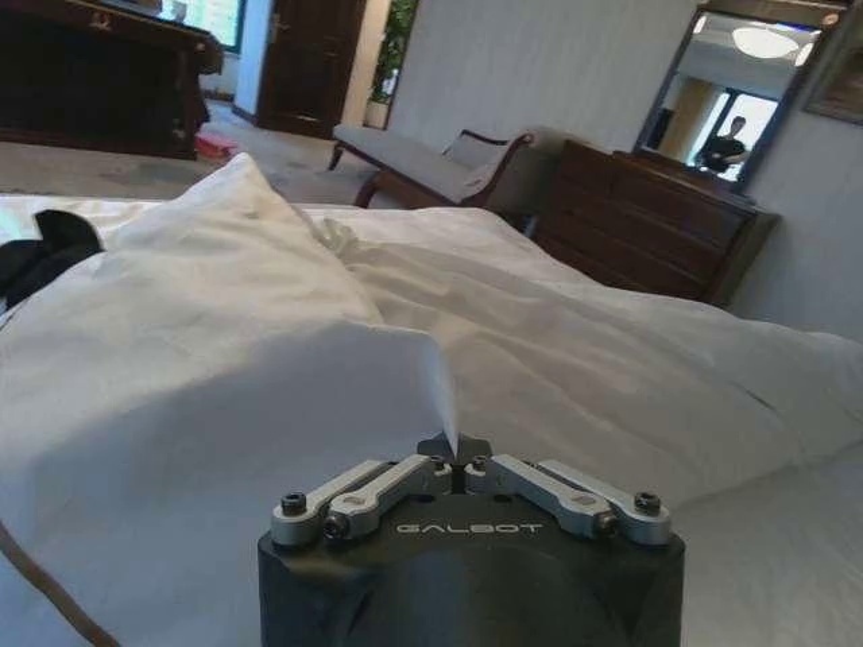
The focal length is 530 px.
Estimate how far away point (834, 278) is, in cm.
271.1
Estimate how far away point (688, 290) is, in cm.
274.8
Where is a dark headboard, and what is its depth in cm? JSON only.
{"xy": [642, 229], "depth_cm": 290.1}
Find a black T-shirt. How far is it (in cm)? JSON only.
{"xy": [718, 148], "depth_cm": 297.8}
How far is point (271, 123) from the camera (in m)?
5.03
